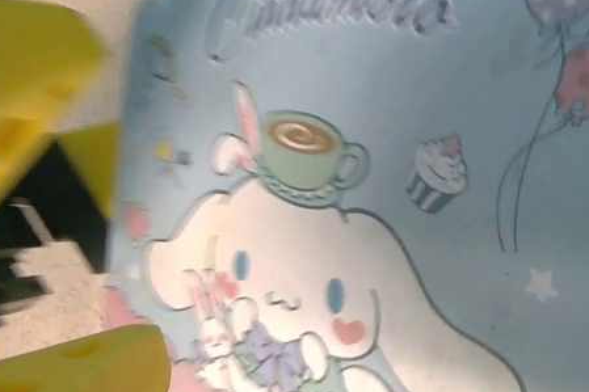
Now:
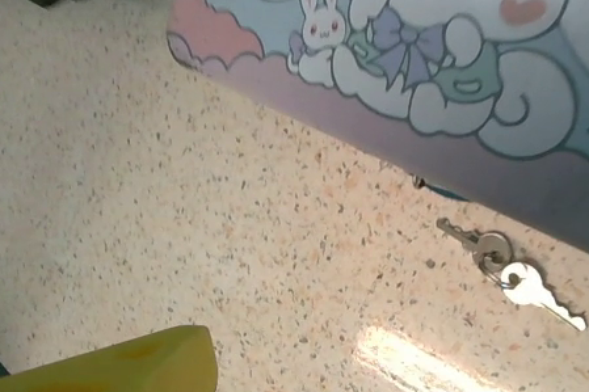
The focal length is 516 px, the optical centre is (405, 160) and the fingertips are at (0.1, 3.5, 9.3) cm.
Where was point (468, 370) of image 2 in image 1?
out of view
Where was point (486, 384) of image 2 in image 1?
out of view
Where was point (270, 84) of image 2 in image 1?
[186, 388]
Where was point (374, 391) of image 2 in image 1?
out of view
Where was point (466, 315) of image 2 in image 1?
out of view
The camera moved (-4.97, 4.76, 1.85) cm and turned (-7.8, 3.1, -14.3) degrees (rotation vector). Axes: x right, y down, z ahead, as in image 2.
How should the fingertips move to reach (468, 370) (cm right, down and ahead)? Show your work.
Match in image 1: out of view, so can't triangulate
Depth ~ 18.0 cm
Right of the camera = (x - centre x) * depth / focal length = (468 - 405) * 18.0 / 516 = 2.2 cm
Down from the camera = (y - centre y) * depth / focal length = (370 - 160) * 18.0 / 516 = 7.3 cm
From the fingertips = (right, down, depth) - fingertips = (2.2, 7.3, 18.0) - (0.1, 3.5, 9.3) = (2.1, 3.8, 8.7) cm
If I closed now, would that point be between the fingertips? no
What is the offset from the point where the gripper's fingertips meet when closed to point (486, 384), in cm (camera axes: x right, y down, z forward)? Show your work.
Match in image 1: out of view, so can't triangulate
Depth ~ 17.7 cm
Right of the camera = (x - centre x) * depth / focal length = (486 - 405) * 17.7 / 516 = 2.8 cm
Down from the camera = (y - centre y) * depth / focal length = (384 - 160) * 17.7 / 516 = 7.7 cm
From the fingertips = (right, down, depth) - fingertips = (2.8, 7.7, 17.7) - (0.1, 3.5, 9.3) = (2.7, 4.2, 8.4) cm
If I closed now, would that point be between the fingertips? no
